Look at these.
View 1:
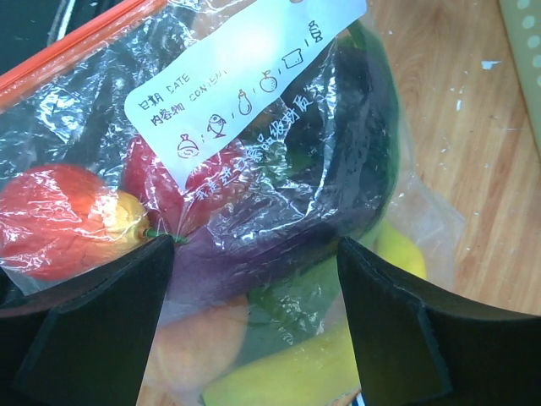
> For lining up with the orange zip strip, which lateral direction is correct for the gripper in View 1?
left
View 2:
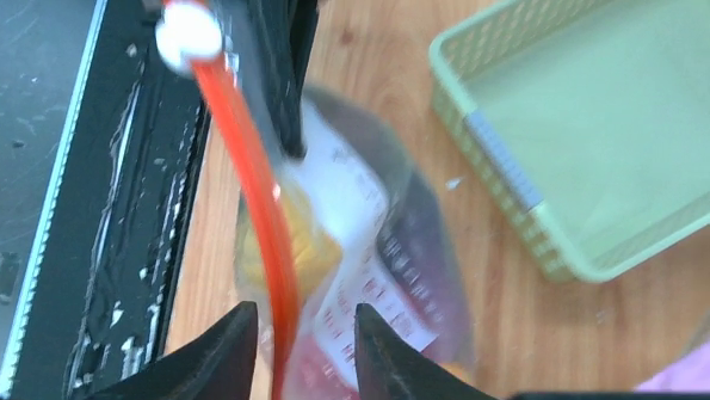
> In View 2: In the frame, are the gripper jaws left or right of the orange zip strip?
right
